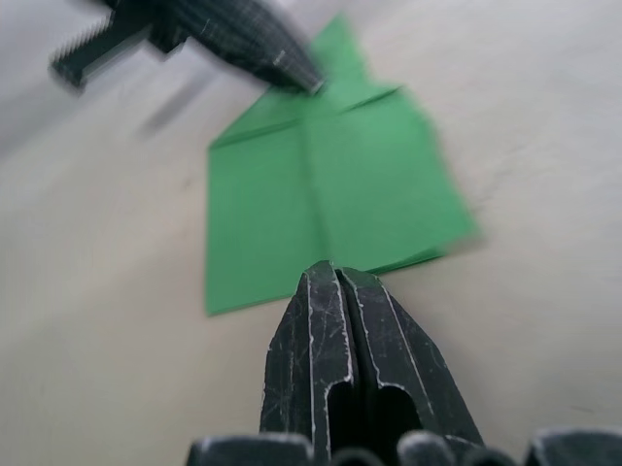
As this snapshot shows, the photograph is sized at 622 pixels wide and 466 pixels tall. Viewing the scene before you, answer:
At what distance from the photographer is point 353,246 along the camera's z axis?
0.384 feet

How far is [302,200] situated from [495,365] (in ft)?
0.256

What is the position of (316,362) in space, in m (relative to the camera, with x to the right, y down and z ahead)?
(0.001, 0.021, 0.060)

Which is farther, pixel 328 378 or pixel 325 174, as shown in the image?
pixel 325 174

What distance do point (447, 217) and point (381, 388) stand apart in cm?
7.0

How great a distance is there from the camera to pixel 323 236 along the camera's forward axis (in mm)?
124

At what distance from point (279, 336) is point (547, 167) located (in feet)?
0.324

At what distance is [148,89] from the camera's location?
8.10 inches

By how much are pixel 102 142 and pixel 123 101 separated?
2.8cm

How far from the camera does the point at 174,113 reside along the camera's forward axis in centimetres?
19.0

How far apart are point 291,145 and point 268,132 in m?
0.015

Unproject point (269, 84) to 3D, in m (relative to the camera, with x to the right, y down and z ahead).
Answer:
(-0.020, -0.068, 0.178)

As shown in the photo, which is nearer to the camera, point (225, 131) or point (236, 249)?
point (236, 249)

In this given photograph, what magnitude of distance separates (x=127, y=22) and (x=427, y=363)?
0.552 ft

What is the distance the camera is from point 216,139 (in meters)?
0.171

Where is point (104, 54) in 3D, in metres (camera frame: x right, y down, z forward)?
(-0.083, -0.070, 0.150)

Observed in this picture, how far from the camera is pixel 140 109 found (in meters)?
0.198

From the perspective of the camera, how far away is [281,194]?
0.141 metres

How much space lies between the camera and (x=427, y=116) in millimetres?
138

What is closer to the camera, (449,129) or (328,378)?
(328,378)

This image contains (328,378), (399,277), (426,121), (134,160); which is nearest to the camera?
(328,378)

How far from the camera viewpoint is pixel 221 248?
136mm

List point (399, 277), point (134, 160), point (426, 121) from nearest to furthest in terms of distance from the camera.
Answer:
1. point (399, 277)
2. point (426, 121)
3. point (134, 160)
